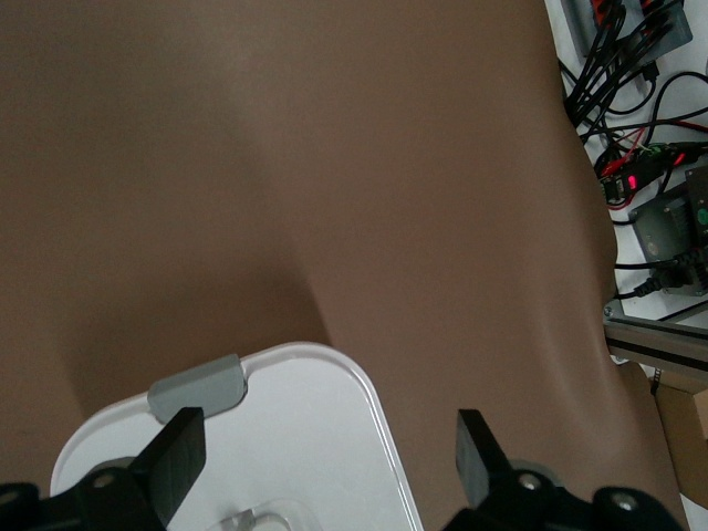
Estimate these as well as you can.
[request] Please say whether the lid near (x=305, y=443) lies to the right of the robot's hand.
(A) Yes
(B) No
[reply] B
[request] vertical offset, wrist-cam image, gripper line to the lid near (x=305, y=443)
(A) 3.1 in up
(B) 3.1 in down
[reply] B
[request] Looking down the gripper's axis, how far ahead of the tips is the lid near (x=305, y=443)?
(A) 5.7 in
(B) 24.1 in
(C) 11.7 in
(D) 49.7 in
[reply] A
